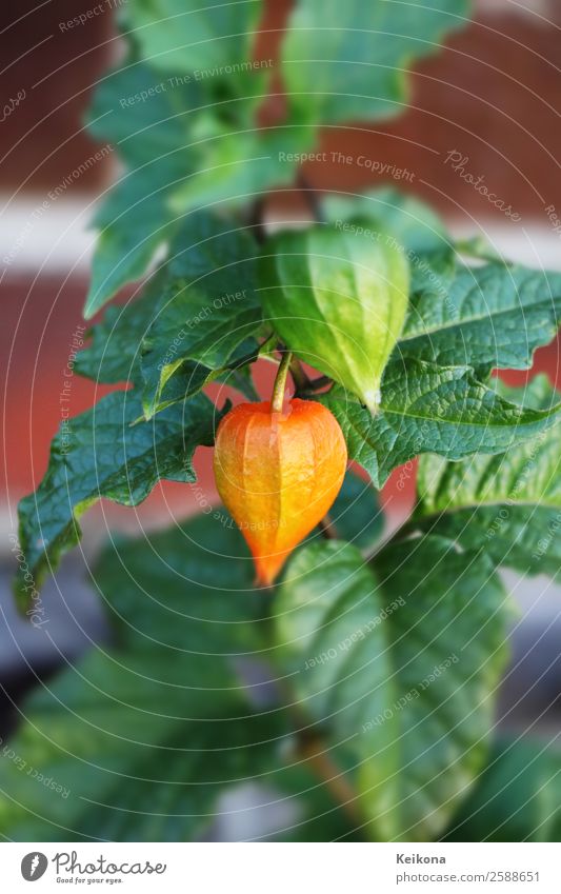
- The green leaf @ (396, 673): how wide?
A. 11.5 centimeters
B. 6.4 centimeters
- B
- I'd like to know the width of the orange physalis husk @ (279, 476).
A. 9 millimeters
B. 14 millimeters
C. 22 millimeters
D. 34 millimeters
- D
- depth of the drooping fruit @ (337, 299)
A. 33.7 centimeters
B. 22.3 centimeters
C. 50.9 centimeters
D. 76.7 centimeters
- A
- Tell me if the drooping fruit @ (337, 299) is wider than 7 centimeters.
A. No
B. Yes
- A
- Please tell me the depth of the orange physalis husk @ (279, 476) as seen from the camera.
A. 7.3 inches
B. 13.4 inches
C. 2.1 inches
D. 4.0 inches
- B
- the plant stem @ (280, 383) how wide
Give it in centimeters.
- 0.3 centimeters
